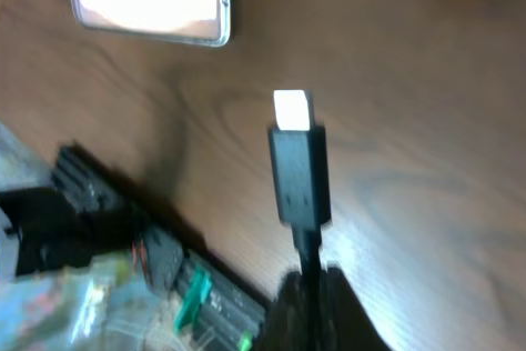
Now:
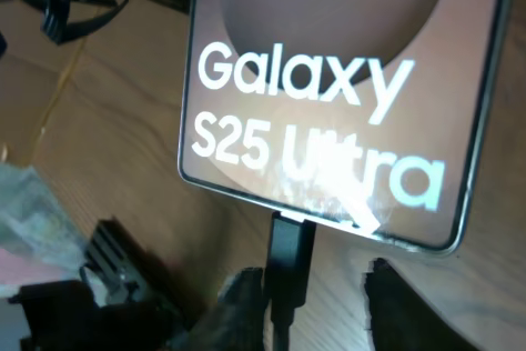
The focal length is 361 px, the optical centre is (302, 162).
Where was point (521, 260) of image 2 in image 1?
[429, 133]
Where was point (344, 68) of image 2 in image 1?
out of view
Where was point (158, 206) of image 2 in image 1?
[117, 126]
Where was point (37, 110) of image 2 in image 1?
out of view
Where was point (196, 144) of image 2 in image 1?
moved
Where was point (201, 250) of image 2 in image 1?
[163, 160]
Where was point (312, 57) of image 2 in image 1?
out of view
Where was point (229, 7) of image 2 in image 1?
moved
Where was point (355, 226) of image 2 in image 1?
moved
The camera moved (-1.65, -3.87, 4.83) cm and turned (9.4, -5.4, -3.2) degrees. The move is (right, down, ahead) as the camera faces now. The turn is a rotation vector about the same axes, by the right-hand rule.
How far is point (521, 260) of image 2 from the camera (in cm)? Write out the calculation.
Same point in image 1: (429, 133)
Lens distortion: small
Without the rotation = (429, 133) rotated by (-9.4, 5.4, 3.2) degrees = (469, 201)
Disparity in y = 201 − 260 = -59 px
Pixels from centre = 201 − 162 = 39 px
Depth = (focal length × move down − pixels from centre × move ahead) / disparity = (361 × (-3.87) − 39 × 4.83) / (-59) = (-1397.07 − 188.37) / (-59) = -1585.44 / (-59) = 26.9 cm
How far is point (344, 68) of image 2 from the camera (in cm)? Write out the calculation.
Same point in image 1: out of view, so can't triangulate
Depth ≈ 7.8 cm
